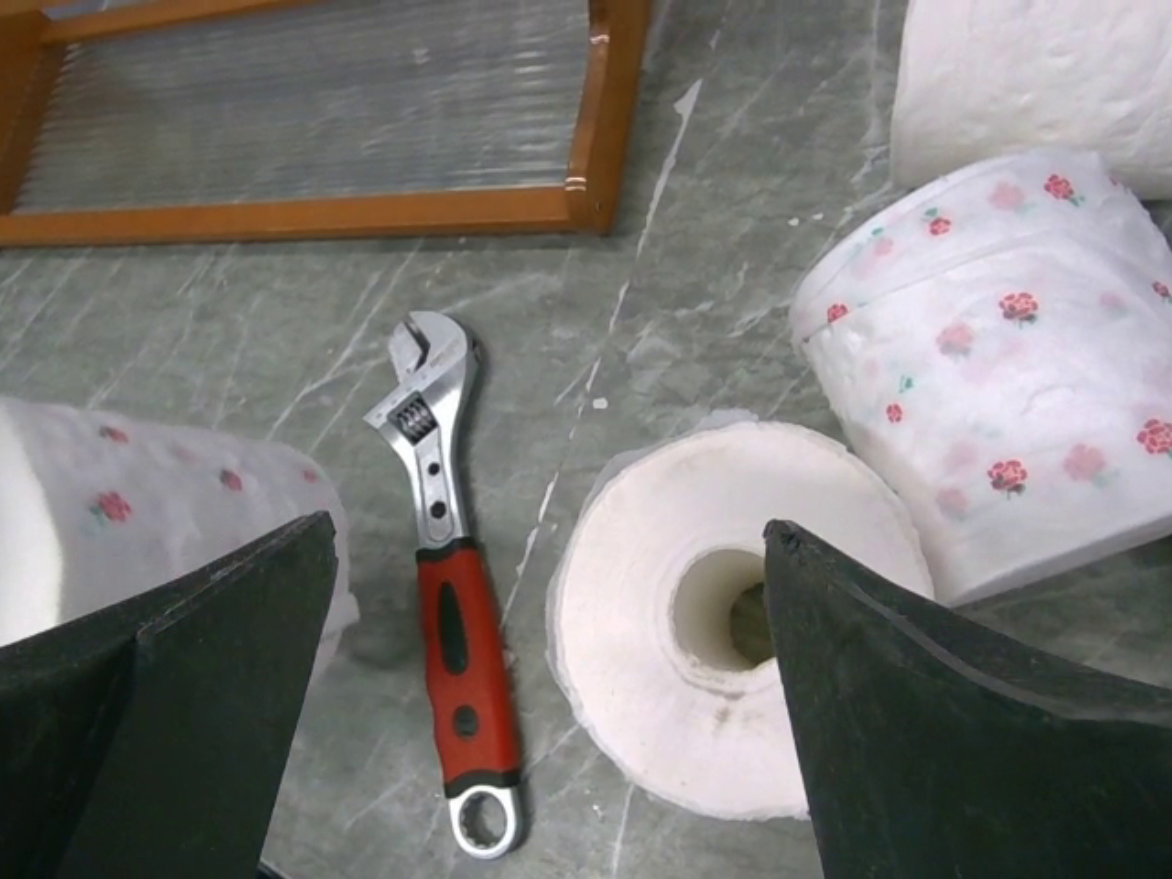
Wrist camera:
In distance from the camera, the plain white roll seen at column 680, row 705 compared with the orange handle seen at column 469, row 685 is closer.
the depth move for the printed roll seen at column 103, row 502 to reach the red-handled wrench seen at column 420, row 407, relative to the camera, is farther
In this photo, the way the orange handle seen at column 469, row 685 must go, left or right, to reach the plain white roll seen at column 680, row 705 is right.
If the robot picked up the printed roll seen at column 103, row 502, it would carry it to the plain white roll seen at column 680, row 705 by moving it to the right in the frame.
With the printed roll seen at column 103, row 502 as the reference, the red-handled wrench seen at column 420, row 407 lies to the right in the picture.
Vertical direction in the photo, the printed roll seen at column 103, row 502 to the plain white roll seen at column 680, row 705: down.
